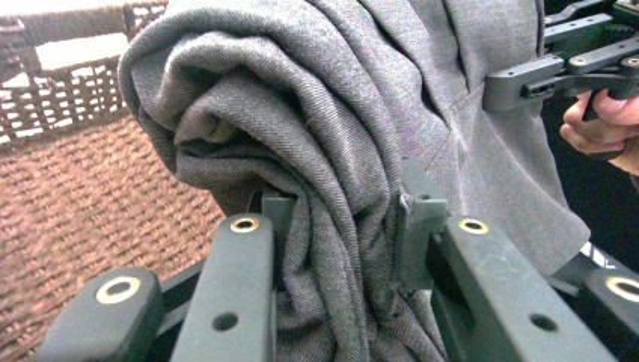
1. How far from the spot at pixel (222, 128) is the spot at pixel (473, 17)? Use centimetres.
15.9 cm
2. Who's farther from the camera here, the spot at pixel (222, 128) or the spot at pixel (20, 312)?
the spot at pixel (20, 312)
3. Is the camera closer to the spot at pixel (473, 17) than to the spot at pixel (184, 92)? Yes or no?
no
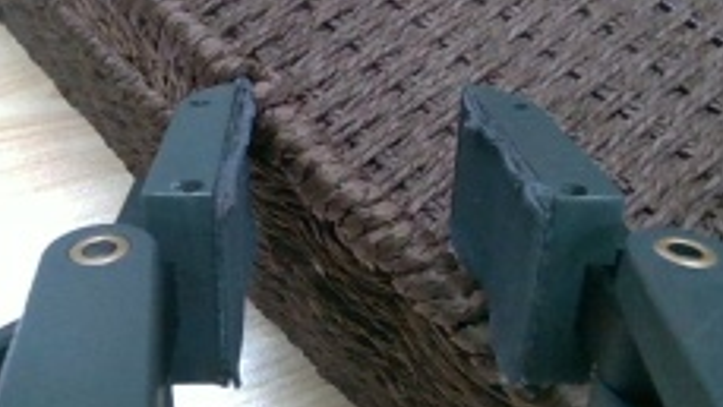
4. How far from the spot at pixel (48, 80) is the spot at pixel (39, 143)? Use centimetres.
2.4 cm
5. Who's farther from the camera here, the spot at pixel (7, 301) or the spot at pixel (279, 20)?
the spot at pixel (279, 20)
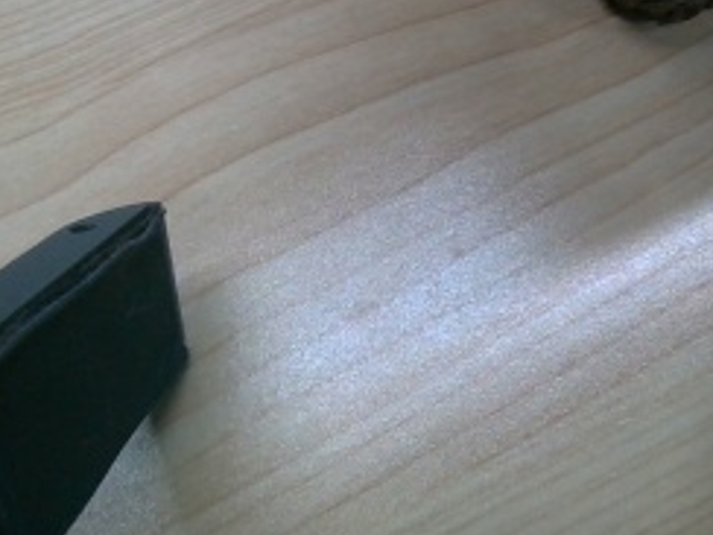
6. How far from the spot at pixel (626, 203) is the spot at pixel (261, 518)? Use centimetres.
7.3 cm
